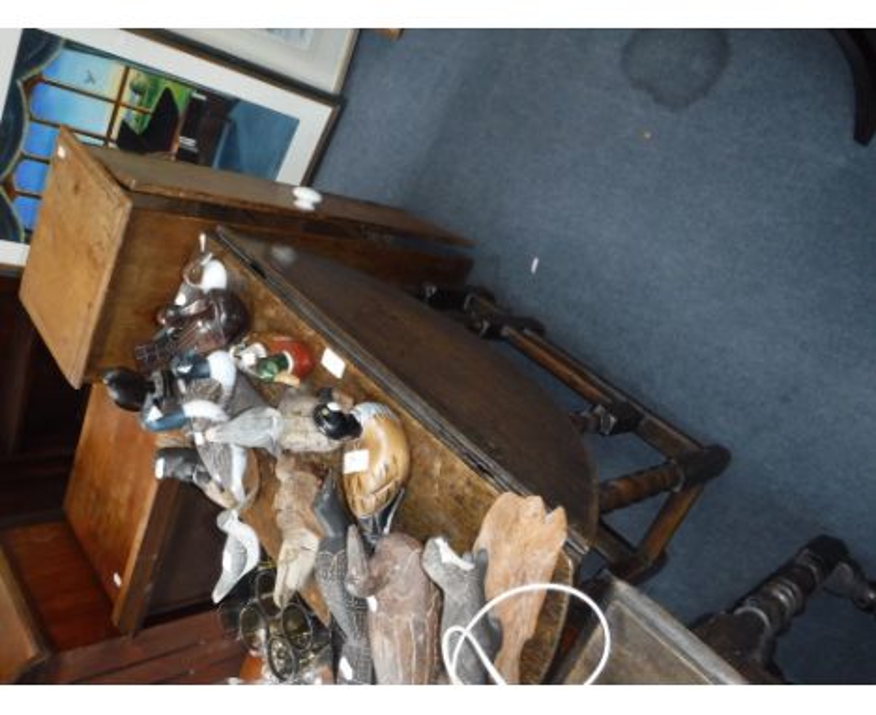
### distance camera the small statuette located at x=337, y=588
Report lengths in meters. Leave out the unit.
1.110

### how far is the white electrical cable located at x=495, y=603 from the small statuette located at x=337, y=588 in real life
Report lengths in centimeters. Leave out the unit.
25.3

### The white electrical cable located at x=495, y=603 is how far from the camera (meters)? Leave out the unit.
0.960

